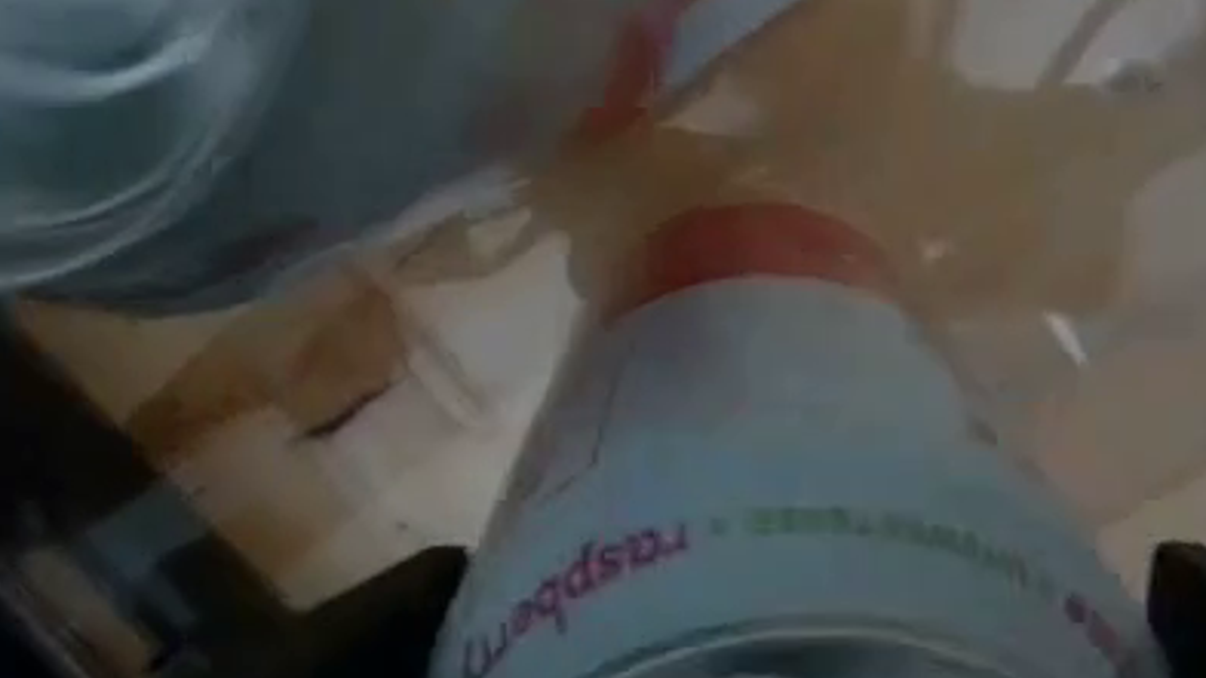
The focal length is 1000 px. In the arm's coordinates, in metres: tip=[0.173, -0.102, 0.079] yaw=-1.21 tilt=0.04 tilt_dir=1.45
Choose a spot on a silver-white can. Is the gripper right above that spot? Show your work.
Silver-white can: pixel (793, 599)
Going straight down, the gripper lands at: (801, 596)
Gap right in the image ≈ -0.003 m
Gap up in the image ≈ 0.020 m
Image right, in the arm's axes = (cos(yaw), sin(yaw)) = (cos(-1.21), sin(-1.21)) = (0.353, -0.936)
Image up, in the arm's axes = (-sin(yaw), cos(yaw)) = (0.936, 0.353)
Move = gap right * image right + gap up * image up = -0.003 * (0.353, -0.936) + 0.020 * (0.936, 0.353) = (0.018, 0.010) m
Target = tip + move = (0.173, -0.102) + (0.018, 0.010) = (0.191, -0.092) m
Distance to move = sqrt(0.018^2 + 0.010^2) = 0.021 m
Lined up (within 0.02 m)? 0.021 >= 0.02, so no
